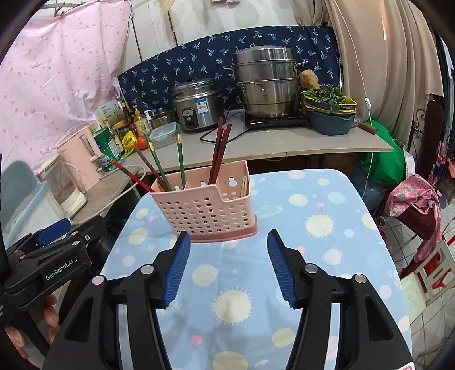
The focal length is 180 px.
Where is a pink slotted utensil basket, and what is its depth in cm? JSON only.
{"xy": [212, 213], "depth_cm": 32.3}
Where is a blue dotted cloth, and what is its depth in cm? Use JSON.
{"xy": [229, 318], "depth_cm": 23.6}
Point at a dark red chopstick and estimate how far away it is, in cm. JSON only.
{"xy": [138, 180], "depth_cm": 28.6}
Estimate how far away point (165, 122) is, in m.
0.953
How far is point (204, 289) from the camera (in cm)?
28.7
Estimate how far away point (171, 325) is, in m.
0.235
